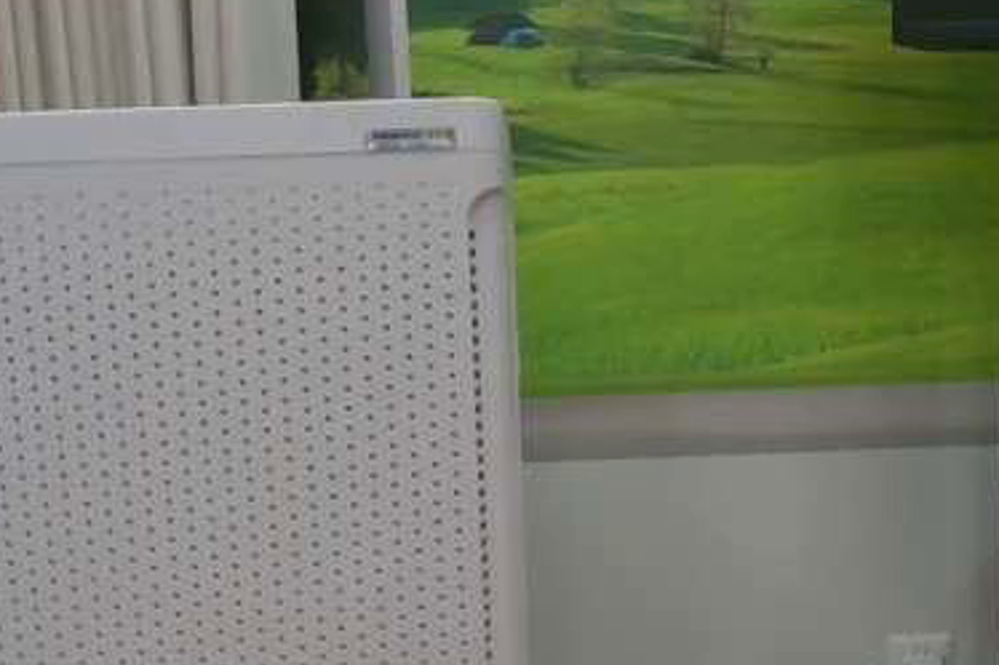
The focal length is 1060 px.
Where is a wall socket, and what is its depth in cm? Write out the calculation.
Position in the image: (920, 658)
Endpoints: (885, 659), (954, 659)
Apparent size = 954 − 885 = 69 px
Real size ≈ 9.5 cm
Distance = focal length × real size ÷ apparent size = 1060 × 9.5 ÷ 69 = 145.9 cm
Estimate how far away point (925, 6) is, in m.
1.06
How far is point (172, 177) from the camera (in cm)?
83.2
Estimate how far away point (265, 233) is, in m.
0.84
